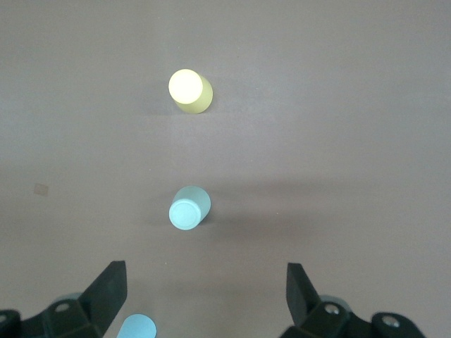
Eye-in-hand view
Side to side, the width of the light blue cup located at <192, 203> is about 62 millimetres.
